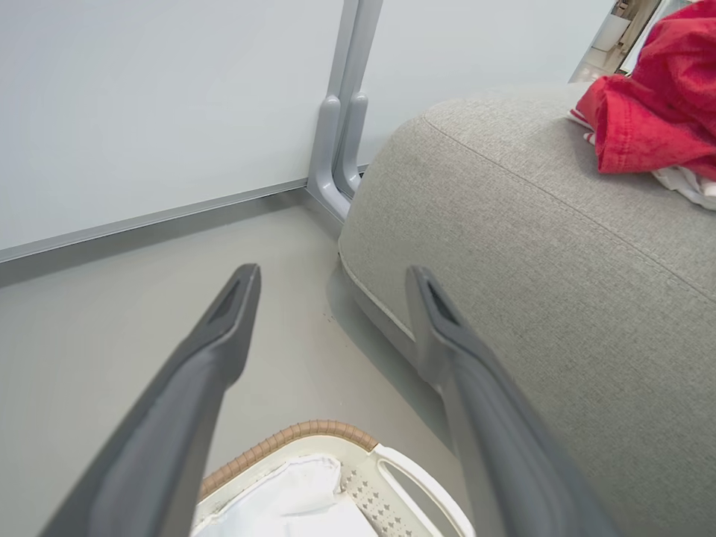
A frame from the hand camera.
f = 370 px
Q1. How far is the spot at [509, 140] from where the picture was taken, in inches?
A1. Its depth is about 14.8 inches.

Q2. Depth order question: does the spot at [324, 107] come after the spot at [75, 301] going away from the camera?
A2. yes

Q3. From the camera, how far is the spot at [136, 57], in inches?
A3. Somewhere near 16.5 inches.

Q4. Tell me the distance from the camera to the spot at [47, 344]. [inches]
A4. I'd say 17.4 inches.

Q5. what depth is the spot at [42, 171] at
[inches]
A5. Maybe 16.7 inches.

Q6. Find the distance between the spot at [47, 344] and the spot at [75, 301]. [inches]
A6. Around 3.1 inches, point to point.

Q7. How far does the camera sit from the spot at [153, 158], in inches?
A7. Estimated at 20.1 inches.

